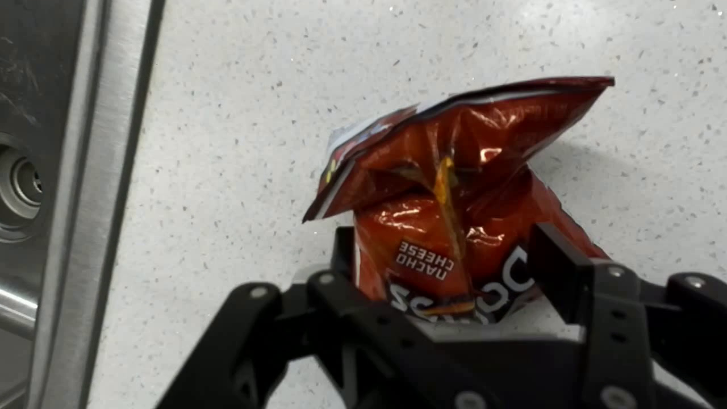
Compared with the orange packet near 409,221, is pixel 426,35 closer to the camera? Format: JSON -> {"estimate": false}
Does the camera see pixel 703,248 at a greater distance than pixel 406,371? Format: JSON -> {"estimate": true}
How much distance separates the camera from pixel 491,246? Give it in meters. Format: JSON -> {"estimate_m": 0.16}
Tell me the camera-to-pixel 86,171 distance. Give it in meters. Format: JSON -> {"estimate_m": 0.25}
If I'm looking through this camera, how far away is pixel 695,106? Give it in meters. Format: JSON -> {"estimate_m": 0.20}
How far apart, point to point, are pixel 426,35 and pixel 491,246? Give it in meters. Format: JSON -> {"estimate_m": 0.12}
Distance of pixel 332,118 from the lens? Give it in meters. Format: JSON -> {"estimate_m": 0.23}
